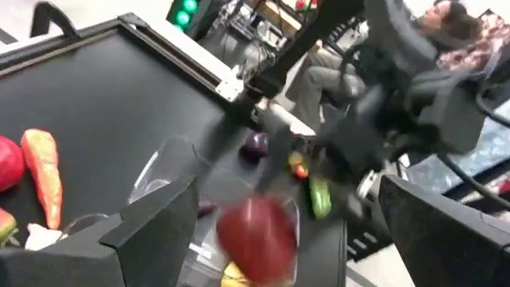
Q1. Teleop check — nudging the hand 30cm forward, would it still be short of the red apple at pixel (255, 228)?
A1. No.

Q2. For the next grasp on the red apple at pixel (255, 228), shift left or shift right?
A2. Left.

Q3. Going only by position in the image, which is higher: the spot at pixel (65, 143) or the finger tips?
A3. The spot at pixel (65, 143).

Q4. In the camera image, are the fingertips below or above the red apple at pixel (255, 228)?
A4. Above.

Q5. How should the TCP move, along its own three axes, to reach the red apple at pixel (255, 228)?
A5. 2.0cm left, then 10.7cm down, then 12.1cm forward.

